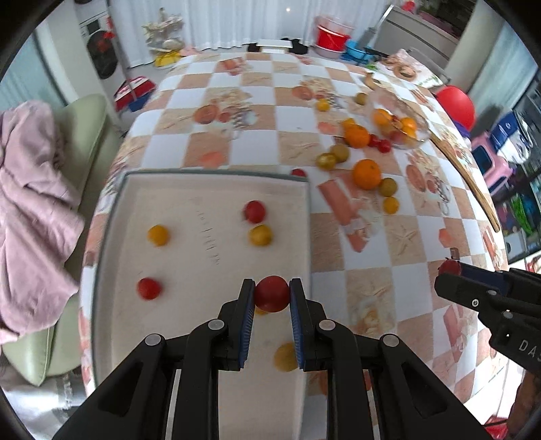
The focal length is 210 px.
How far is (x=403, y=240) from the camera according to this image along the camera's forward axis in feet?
0.741

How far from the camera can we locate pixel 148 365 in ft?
0.170

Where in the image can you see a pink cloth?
(30, 189)

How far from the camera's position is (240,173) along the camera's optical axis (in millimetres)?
202

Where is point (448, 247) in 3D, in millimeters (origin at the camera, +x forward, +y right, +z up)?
(228, 260, -25)

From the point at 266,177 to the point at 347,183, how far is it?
0.362ft

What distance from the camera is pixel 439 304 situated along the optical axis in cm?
19.8

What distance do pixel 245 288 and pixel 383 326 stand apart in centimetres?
17.3

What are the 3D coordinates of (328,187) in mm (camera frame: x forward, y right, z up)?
(244, 68, 53)

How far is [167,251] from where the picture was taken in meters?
0.196

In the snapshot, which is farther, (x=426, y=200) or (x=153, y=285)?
(x=426, y=200)

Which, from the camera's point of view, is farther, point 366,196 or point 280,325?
point 366,196

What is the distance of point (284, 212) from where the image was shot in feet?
0.732

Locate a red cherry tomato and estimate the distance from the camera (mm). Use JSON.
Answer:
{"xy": [272, 292], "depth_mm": 111}

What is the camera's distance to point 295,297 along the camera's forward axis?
10.0cm

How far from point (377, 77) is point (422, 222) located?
422 mm

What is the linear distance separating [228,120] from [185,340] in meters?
0.295

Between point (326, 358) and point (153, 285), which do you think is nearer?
point (326, 358)

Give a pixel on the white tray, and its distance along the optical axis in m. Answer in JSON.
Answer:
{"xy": [189, 182], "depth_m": 0.213}

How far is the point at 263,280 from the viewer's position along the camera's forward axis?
0.117m
